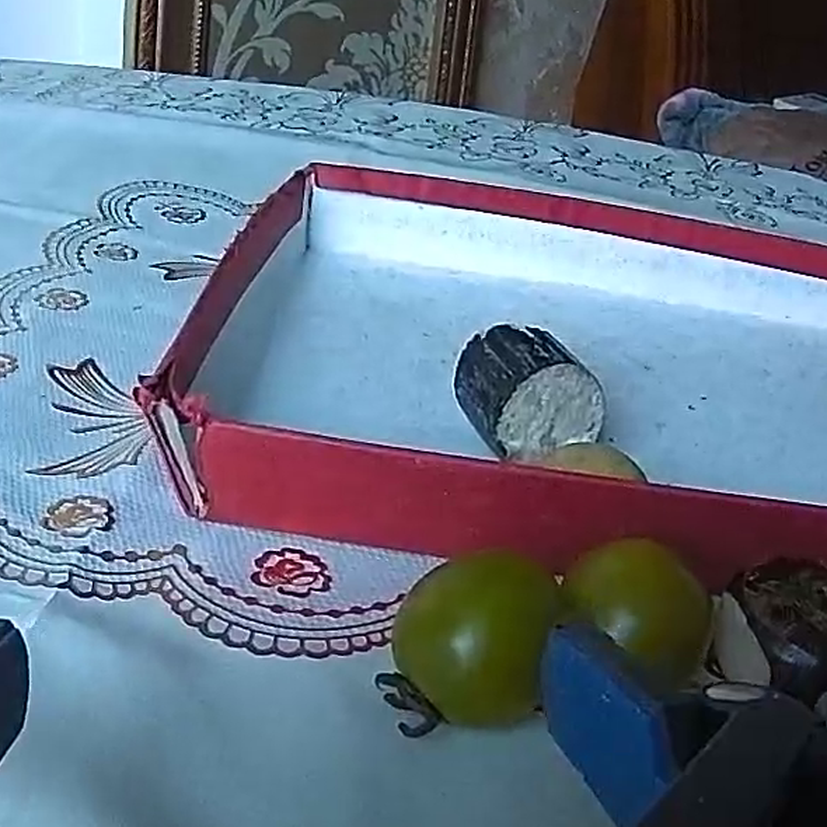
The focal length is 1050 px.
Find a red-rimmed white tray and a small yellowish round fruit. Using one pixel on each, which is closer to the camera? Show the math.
Red-rimmed white tray: at (770, 372), depth ≈ 34.7 cm
Small yellowish round fruit: at (474, 625), depth ≈ 18.7 cm
Compare the depths: 18.7 < 34.7
Answer: small yellowish round fruit
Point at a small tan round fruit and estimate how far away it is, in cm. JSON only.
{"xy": [597, 460], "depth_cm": 24.0}
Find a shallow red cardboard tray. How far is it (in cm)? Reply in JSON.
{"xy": [404, 499], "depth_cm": 23.1}
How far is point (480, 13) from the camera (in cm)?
116.2
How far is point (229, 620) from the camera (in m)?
0.22
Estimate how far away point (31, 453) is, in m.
0.27
